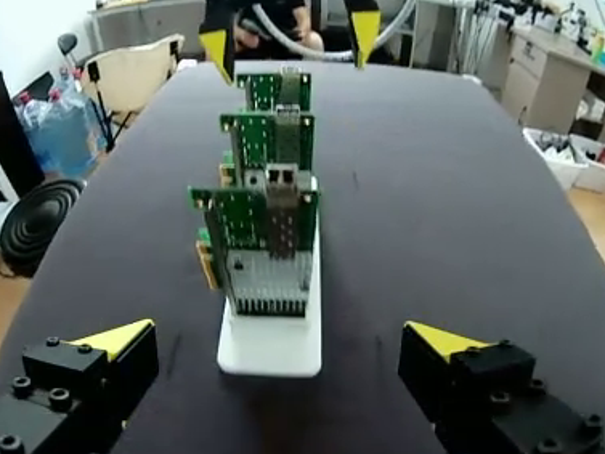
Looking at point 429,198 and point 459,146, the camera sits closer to point 429,198.
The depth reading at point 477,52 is two hundred five centimetres.
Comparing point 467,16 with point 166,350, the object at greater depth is point 467,16.
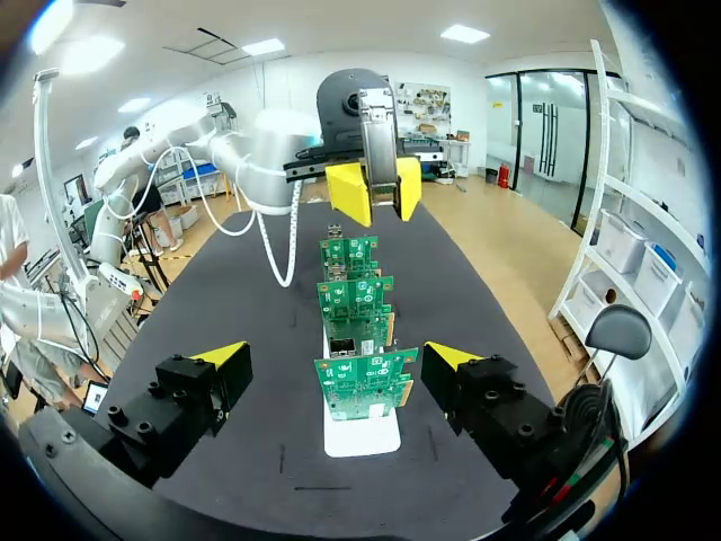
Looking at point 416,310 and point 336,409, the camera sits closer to point 336,409.
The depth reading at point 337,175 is twelve centimetres.
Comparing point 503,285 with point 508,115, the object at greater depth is point 508,115.
